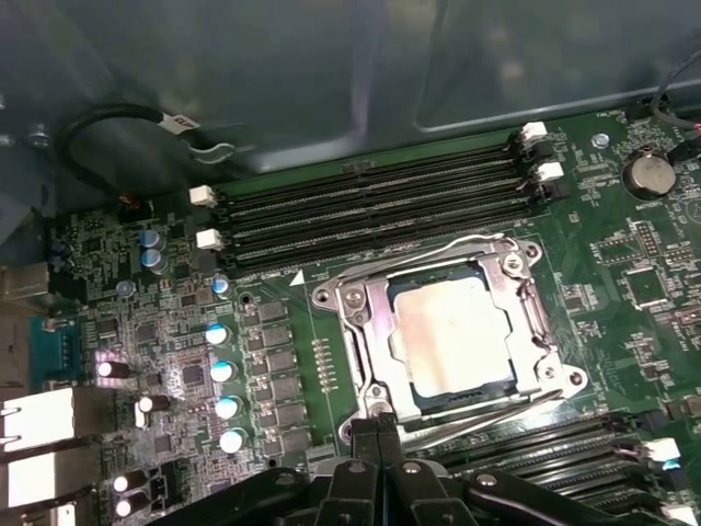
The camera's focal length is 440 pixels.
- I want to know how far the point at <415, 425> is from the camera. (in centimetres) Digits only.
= 16.9
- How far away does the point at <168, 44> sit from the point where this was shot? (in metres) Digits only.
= 0.129
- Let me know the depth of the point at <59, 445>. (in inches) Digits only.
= 5.7
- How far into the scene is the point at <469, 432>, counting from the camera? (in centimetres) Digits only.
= 16.9
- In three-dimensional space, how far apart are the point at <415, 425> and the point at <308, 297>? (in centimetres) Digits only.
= 6.7
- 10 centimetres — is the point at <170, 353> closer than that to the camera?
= no
